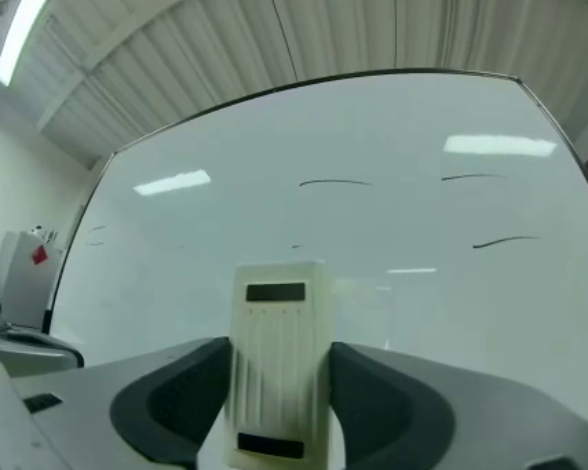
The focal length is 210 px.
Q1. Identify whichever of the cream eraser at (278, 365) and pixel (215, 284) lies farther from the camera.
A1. Probably pixel (215, 284).

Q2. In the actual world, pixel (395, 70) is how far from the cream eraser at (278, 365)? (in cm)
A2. 49.6 centimeters

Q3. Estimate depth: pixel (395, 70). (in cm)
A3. About 32.6 centimeters.

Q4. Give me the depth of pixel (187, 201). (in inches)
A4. I'd say 12.8 inches.

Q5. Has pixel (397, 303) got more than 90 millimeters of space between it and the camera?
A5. yep

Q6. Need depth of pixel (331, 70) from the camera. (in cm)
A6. 122.4 centimeters or so.

